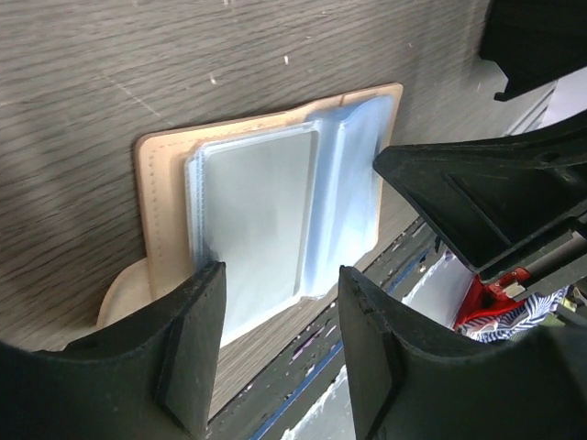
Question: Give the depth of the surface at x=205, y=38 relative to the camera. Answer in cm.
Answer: 11.6 centimeters or so.

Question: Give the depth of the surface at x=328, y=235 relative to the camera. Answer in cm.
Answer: 20.2 centimeters or so.

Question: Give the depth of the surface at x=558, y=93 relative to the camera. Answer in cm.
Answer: 64.0 centimeters or so.

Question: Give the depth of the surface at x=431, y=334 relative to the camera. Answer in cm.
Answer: 8.0 centimeters or so.

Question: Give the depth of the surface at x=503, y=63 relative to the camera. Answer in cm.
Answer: 28.7 centimeters or so.

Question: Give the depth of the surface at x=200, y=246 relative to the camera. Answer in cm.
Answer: 14.2 centimeters or so.

